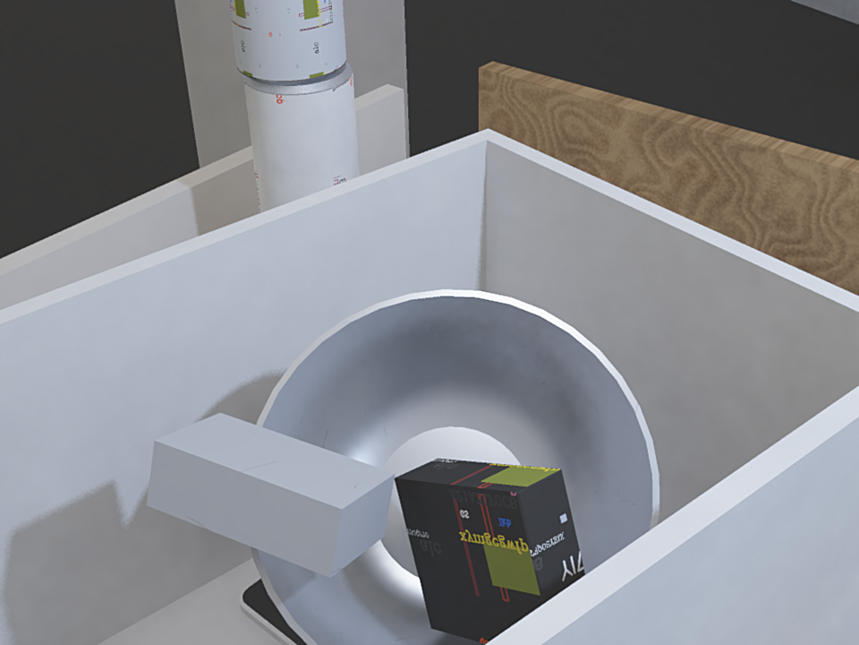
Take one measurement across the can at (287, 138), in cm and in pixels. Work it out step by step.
True size ≈ 7.2 cm
Edges: (251, 143), (355, 131)
Apparent size = √((355 - 251)² + (143 - 131)²) = 105 px
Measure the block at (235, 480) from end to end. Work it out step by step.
True size ≈ 10.4 cm
Edges: (153, 452), (383, 532)
Apparent size = √((383 - 153)² + (532 - 452)²) = 244 px
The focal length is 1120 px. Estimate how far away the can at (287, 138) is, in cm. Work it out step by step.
Distance = focal length × true size / apparent size = 1120 × 7.2 / 105 = 76.8 cm
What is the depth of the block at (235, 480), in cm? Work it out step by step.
Distance = focal length × true size / apparent size = 1120 × 10.4 / 244 = 47.7 cm
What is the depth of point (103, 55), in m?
3.56
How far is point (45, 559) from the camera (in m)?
0.58
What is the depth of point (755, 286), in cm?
53.7
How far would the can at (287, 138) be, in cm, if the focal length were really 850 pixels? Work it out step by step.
Distance = focal length × true size / apparent size = 850 × 7.2 / 105 = 58.3 cm
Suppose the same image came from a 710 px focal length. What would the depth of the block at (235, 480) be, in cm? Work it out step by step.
Distance = focal length × true size / apparent size = 710 × 10.4 / 244 = 30.3 cm
